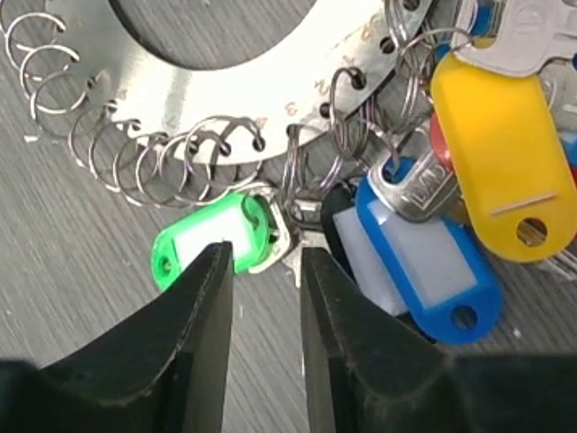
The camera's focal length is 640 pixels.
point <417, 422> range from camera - 1.8 inches
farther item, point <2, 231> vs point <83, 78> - point <2, 231>
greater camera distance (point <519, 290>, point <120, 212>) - point <120, 212>
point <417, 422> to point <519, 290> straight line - 4.6 inches
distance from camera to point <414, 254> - 6.3 inches
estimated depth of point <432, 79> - 5.5 inches
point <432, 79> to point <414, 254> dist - 1.7 inches
